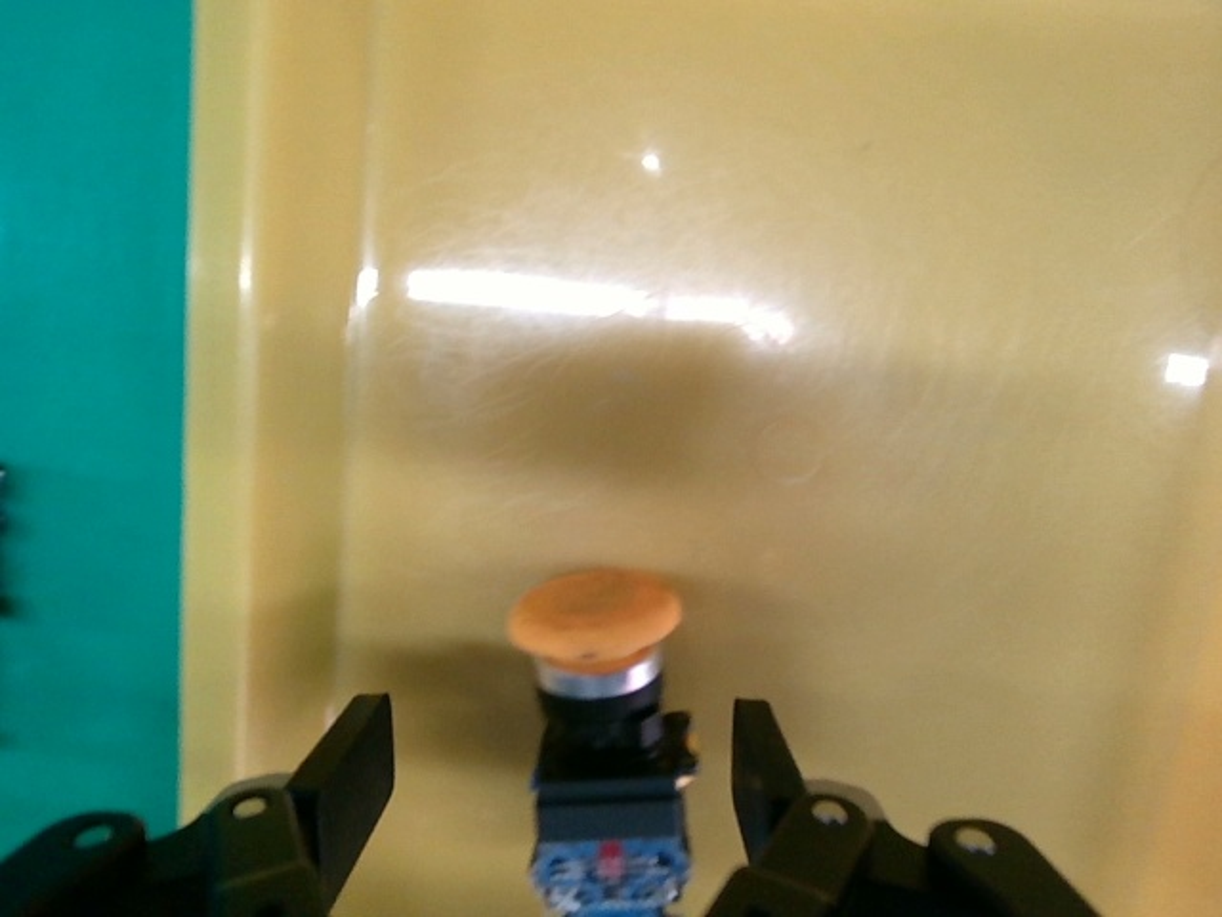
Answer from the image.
**Question:** i need the depth for the yellow-orange button
Options: 16.1 cm | 4.4 cm | 8.4 cm | 2.3 cm
**Answer:** 16.1 cm

**Question:** Guess how far the yellow tray located at (860, 287) is from the lens.
Options: 17.4 cm | 11.7 cm
**Answer:** 17.4 cm

**Question:** width check, the yellow-orange button vs 2 cm: is it wider
Options: Yes | No
**Answer:** Yes

**Question:** how far away is the green tray located at (96, 383) from the camera in this shot
Options: 18.1 cm | 9.3 cm | 35.3 cm
**Answer:** 18.1 cm

